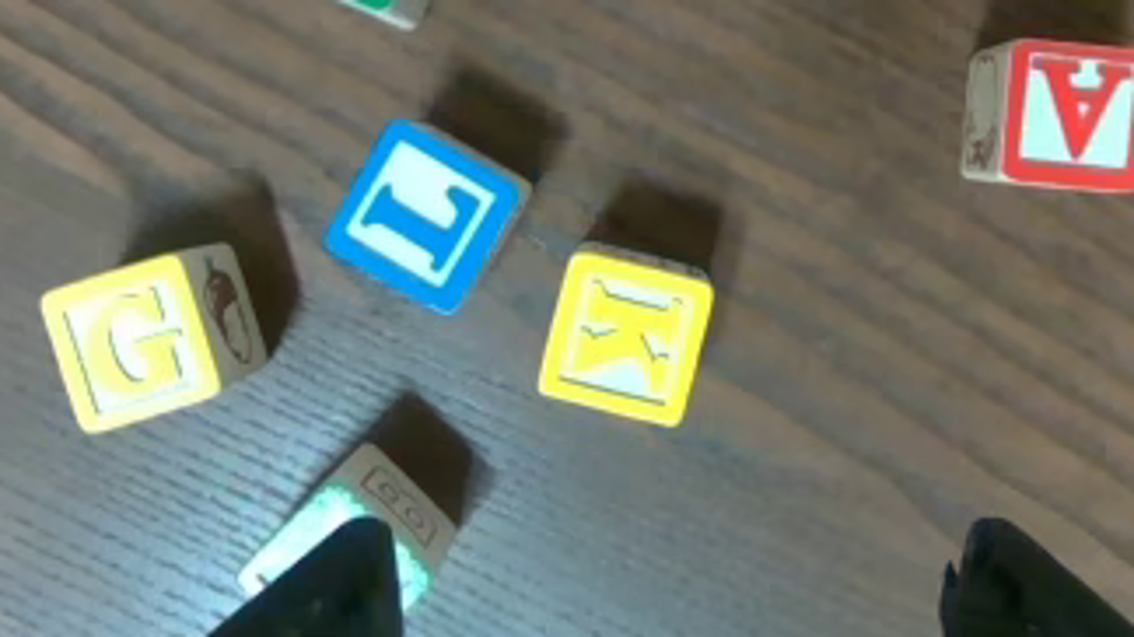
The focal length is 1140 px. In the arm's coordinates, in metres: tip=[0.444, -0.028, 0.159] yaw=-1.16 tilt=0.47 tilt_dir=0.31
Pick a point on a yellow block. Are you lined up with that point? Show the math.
Yellow block: pixel (631, 320)
Going straight down, the gripper lands at: (626, 356)
Offset right in the picture ≈ 0.001 m
Offset up in the picture ≈ 0.007 m
Picture right, in the arm's axes = (cos(yaw), sin(yaw)) = (cos(-1.16), sin(-1.16)) = (0.399, -0.917)
Picture up, in the arm's axes = (-sin(yaw), cos(yaw)) = (0.917, 0.399)
Move = offset right × picture right + offset up × picture up = 0.001 × (0.399, -0.917) + 0.007 × (0.917, 0.399) = (0.007, 0.002) m
Goal = tip + move = (0.444, -0.028) + (0.007, 0.002) = (0.451, -0.026) m
Distance to move = √(0.007² + 0.002²) = 0.007 m
Lined up (within 0.02 m)? 0.007 < 0.02, so yes
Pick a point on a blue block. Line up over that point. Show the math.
Blue block: pixel (428, 211)
Going straight down, the gripper lands at: (626, 356)
Offset right in the picture ≈ -0.040 m
Offset up in the picture ≈ 0.028 m
Picture right, in the arm's axes = (cos(yaw), sin(yaw)) = (cos(-1.16), sin(-1.16)) = (0.399, -0.917)
Picture up, in the arm's axes = (-sin(yaw), cos(yaw)) = (0.917, 0.399)
Move = offset right × picture right + offset up × picture up = -0.040 × (0.399, -0.917) + 0.028 × (0.917, 0.399) = (0.010, 0.048) m
Goal = tip + move = (0.444, -0.028) + (0.010, 0.048) = (0.454, 0.020) m
Distance to move = √(0.010² + 0.048²) = 0.049 m
Lined up before moving (within 0.02 m)? 0.049 ≥ 0.02, so no
